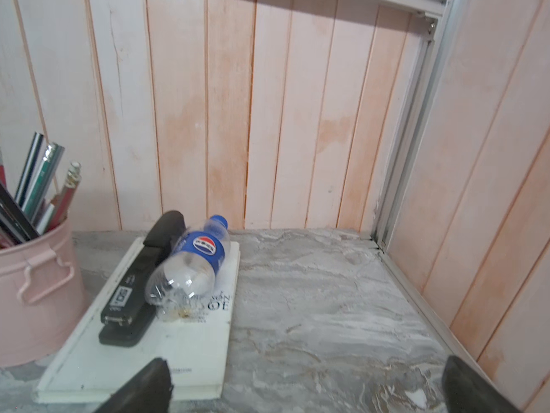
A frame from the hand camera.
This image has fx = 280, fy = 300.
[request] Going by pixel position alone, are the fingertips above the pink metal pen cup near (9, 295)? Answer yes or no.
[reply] no
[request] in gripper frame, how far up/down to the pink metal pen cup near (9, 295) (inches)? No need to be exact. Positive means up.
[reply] -3
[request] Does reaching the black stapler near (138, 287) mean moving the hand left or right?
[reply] left
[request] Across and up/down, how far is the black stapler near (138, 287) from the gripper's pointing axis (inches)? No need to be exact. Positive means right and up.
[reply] (-7, -4)
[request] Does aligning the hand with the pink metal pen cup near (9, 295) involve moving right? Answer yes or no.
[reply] no
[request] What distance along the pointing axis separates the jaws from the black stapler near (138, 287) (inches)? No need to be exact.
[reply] 6
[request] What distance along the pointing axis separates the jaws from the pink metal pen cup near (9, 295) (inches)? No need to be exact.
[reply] 5
